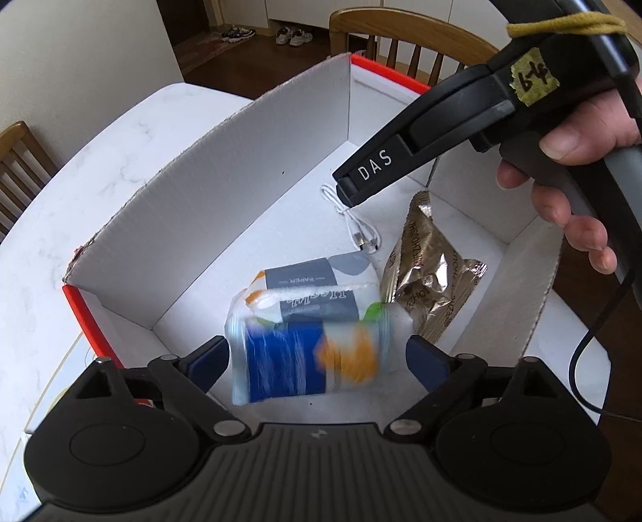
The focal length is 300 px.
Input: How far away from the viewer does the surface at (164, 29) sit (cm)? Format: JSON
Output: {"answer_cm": 73.8}
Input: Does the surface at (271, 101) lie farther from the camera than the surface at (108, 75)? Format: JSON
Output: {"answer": false}
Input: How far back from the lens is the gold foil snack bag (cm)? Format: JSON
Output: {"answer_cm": 19.2}
